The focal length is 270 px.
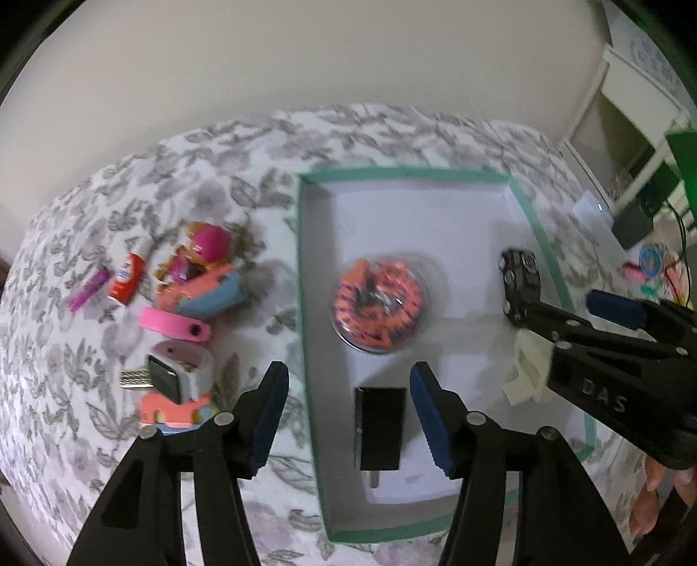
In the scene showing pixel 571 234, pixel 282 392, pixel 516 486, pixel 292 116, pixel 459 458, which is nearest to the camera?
pixel 459 458

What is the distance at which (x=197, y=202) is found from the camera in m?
0.255

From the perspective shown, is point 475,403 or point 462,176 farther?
point 462,176

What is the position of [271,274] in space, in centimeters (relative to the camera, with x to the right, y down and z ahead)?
(-6.5, -2.1, 22.1)

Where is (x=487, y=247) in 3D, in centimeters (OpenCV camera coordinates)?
(13.6, -5.0, 23.1)

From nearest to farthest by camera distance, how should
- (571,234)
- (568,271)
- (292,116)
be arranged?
(568,271) < (571,234) < (292,116)

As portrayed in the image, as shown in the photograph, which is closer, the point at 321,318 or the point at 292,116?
the point at 321,318

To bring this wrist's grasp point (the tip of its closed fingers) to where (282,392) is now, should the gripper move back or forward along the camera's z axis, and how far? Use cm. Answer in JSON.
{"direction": "back", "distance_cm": 3.0}

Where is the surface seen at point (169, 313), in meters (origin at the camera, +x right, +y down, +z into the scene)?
(-0.123, 0.010, 0.156)

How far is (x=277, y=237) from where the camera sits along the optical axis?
235mm

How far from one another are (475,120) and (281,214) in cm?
35.7

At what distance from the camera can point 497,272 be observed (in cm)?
22.1

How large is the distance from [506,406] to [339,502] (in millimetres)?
149

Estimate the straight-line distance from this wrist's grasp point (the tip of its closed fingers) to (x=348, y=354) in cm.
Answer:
6.4

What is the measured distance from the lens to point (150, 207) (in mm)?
258

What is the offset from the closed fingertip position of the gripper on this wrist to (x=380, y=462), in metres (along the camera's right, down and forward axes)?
(0.019, 0.058, 0.001)

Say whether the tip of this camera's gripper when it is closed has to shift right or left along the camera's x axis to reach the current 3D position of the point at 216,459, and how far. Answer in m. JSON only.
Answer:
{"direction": "left", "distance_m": 0.034}

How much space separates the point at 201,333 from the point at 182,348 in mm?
31

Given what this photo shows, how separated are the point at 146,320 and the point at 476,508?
0.702 feet

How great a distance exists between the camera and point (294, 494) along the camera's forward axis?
6.10 inches

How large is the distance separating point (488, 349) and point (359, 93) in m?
0.395

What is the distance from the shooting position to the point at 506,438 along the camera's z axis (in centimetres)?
6.4

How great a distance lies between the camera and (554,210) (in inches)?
10.25

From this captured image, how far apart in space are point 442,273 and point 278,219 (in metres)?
0.159

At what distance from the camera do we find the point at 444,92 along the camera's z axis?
31.7 cm

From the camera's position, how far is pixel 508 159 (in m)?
0.293
